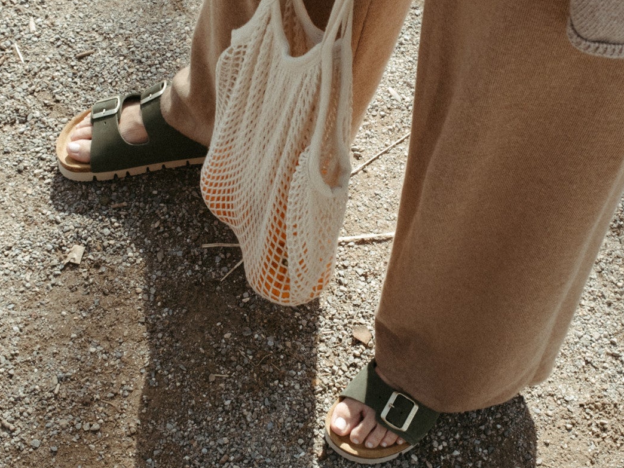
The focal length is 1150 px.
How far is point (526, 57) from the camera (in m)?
1.044
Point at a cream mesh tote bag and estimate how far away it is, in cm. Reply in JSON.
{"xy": [286, 119], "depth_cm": 131.0}
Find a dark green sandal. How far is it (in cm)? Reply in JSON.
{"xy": [121, 149], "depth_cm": 172.4}
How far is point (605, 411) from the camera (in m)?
1.643
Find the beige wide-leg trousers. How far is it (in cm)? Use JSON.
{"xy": [470, 116], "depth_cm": 113.3}
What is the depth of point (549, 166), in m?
1.121
